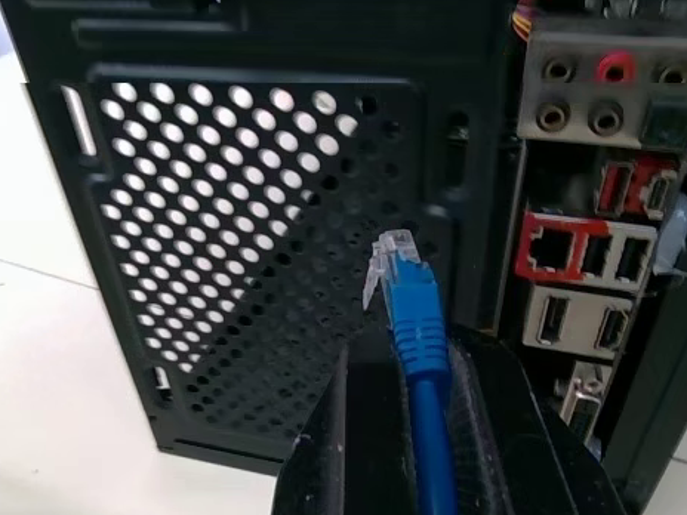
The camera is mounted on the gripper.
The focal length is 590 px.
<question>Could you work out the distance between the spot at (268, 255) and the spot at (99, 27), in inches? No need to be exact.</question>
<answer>Roughly 3 inches.</answer>
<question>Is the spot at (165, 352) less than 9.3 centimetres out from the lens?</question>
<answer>no</answer>
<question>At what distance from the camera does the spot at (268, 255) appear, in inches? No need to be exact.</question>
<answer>It's 7 inches away.</answer>
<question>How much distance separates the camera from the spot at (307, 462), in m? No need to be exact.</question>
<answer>Roughly 0.06 metres.</answer>
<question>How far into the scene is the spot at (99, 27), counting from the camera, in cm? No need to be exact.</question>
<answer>14 centimetres or so.</answer>
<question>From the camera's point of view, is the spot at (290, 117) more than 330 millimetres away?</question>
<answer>no</answer>
